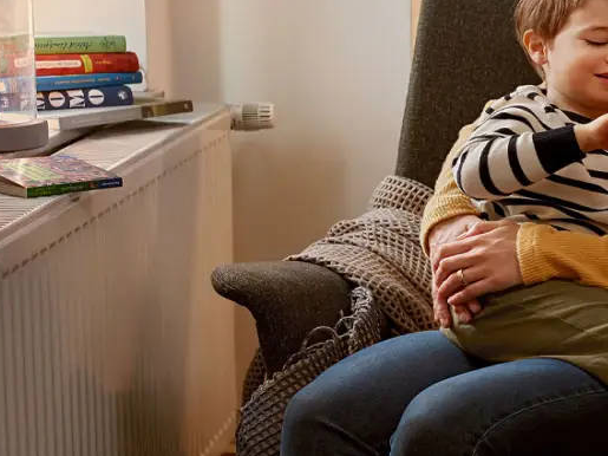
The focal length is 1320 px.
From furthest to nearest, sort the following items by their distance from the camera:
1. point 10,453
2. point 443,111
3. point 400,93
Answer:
point 400,93, point 443,111, point 10,453

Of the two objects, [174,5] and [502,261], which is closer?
[502,261]

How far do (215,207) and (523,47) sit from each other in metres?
0.74

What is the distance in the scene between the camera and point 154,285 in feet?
6.34

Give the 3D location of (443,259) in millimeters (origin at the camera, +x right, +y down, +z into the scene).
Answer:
(160, 36, 1517)

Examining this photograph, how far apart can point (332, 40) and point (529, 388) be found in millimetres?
1254

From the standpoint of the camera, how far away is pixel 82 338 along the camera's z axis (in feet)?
5.32

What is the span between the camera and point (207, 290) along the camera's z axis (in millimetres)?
2274

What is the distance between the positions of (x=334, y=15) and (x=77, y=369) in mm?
1089

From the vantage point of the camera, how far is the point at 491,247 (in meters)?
1.48

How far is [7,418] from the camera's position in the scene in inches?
55.0

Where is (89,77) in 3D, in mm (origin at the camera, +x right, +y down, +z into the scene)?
(-333, -234, 2071)

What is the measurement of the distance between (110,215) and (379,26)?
916 millimetres

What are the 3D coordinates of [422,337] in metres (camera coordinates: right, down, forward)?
(0.14, 0.13, 1.57)

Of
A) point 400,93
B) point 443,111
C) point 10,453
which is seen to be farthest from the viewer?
point 400,93

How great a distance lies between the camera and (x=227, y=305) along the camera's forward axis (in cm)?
248

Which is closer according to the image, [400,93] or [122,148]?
[122,148]

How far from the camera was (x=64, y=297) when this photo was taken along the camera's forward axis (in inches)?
61.1

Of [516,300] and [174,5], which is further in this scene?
[174,5]

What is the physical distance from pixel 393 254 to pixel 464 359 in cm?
24

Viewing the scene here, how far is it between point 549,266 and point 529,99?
0.25 metres

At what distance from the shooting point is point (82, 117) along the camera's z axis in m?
1.99

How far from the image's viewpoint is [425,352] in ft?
4.96
